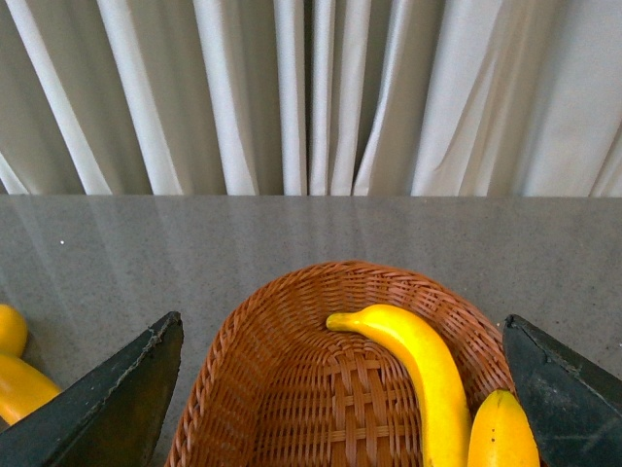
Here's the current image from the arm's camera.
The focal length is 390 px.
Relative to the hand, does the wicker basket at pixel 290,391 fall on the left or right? Left.
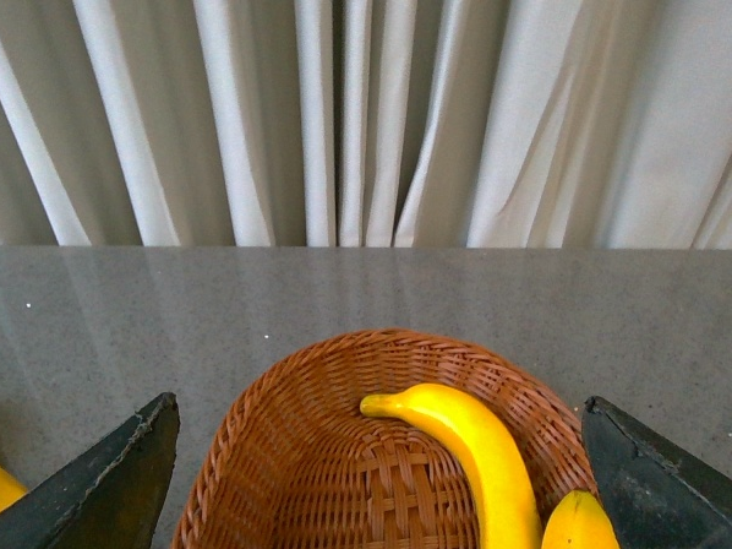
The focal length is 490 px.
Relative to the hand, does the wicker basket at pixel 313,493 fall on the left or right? Left.
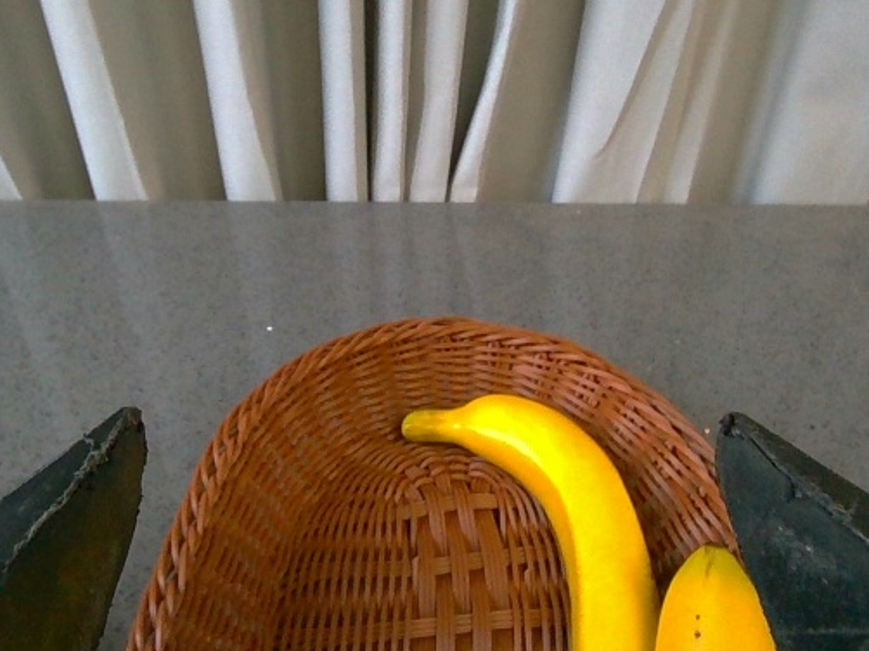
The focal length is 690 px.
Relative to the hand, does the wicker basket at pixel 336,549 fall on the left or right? Left.
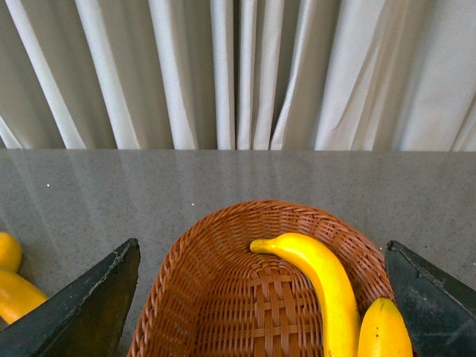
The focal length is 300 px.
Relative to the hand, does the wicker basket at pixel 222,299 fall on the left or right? Left.
